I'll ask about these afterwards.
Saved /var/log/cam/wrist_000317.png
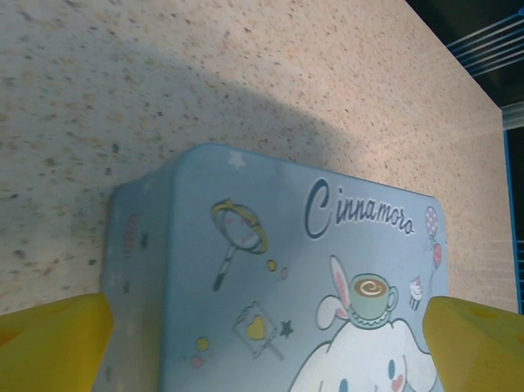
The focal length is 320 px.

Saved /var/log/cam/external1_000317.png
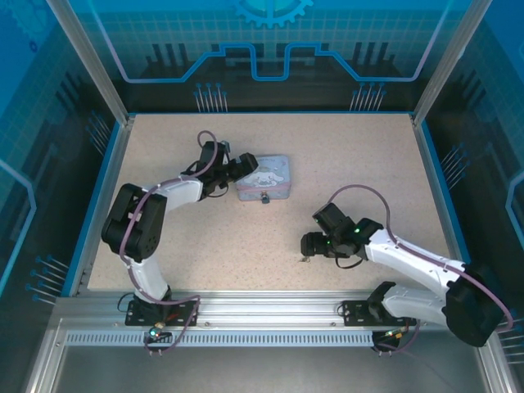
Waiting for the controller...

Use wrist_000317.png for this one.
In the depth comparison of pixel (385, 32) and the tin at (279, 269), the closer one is the tin at (279, 269).
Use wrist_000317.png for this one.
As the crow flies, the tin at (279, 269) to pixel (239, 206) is 2.5 cm.
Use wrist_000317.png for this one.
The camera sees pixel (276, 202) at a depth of 10.5 cm.
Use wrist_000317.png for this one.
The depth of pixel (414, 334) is 15.6 cm.
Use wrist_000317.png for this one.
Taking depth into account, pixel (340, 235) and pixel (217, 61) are 13.0 cm apart.
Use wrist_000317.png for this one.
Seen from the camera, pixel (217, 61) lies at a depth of 19.0 cm.
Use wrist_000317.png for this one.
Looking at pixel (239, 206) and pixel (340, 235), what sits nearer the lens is pixel (239, 206).
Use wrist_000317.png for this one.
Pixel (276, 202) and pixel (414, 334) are 11.0 cm apart.
